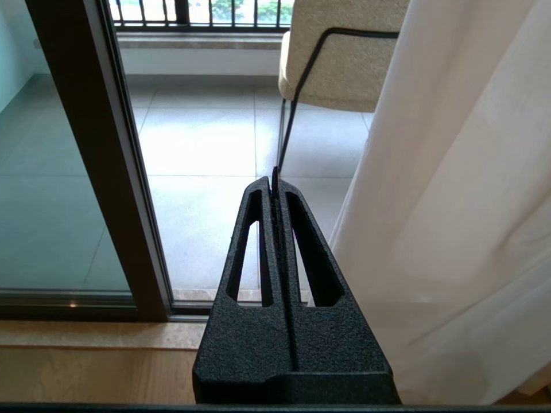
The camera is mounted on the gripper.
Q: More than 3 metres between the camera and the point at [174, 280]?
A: No.
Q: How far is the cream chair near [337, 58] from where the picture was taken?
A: Around 1.32 metres.
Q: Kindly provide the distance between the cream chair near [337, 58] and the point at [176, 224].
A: They're about 0.86 metres apart.
